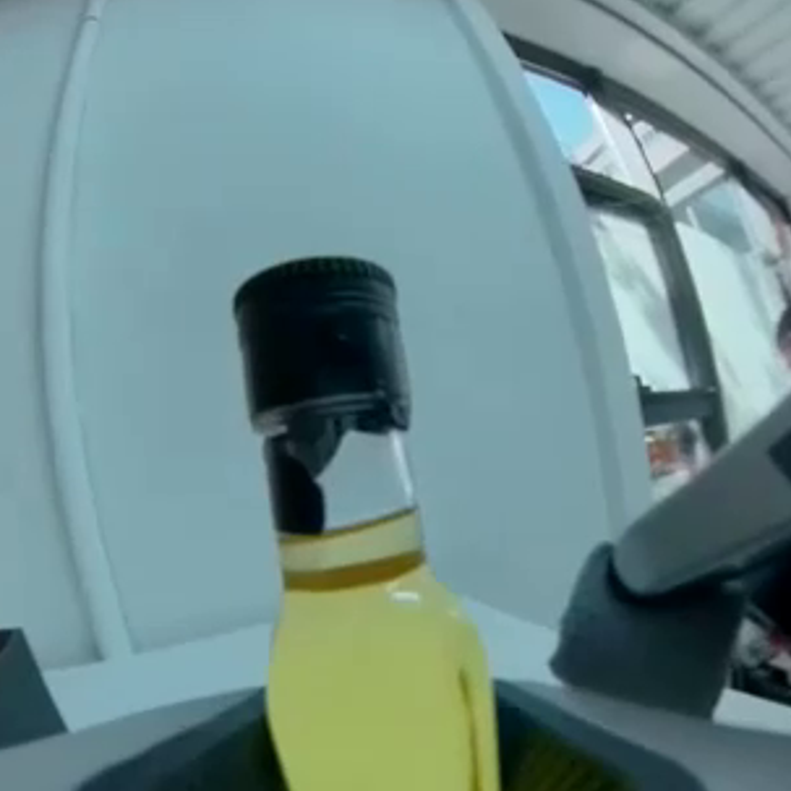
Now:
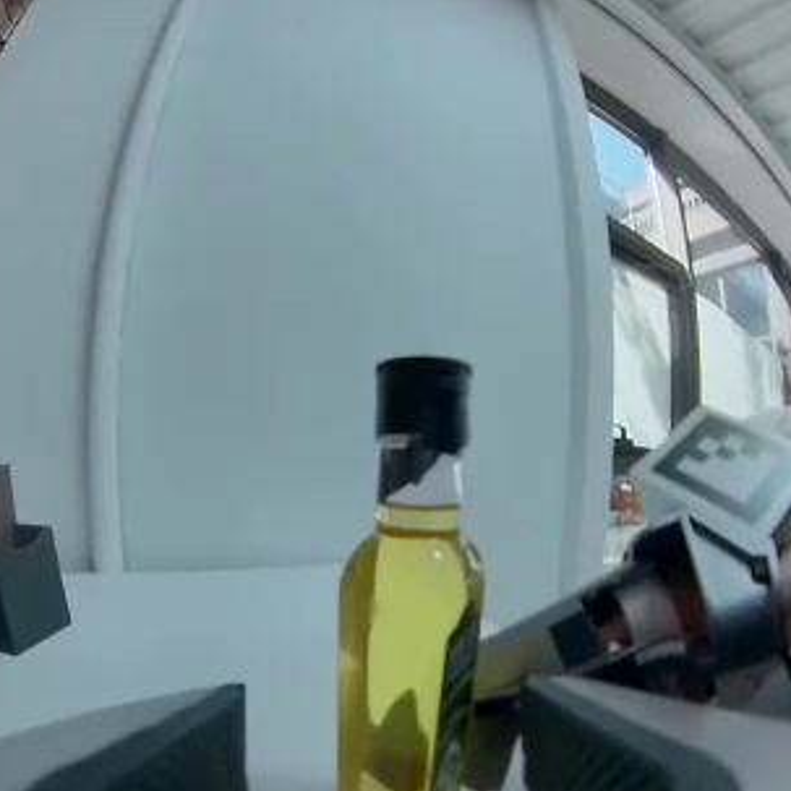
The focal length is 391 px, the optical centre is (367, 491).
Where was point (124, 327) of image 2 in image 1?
[80, 390]
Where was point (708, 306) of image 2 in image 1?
[690, 232]
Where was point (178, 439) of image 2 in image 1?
[162, 497]
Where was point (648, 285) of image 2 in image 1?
[625, 224]
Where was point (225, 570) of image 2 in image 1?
[245, 630]
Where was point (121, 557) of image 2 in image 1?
[127, 639]
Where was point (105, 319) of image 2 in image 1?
[58, 386]
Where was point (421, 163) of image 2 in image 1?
[358, 147]
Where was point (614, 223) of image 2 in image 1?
[578, 170]
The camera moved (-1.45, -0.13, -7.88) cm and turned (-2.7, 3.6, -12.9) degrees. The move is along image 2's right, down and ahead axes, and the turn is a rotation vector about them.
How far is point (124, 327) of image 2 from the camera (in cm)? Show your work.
Match in image 1: (80, 390)
Lens distortion: too large to triangulate
Estimated depth ≈ 50.0 cm
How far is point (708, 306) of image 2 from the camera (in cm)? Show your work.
Match in image 1: (690, 232)
Lens distortion: too large to triangulate
Estimated depth ≈ 139.8 cm
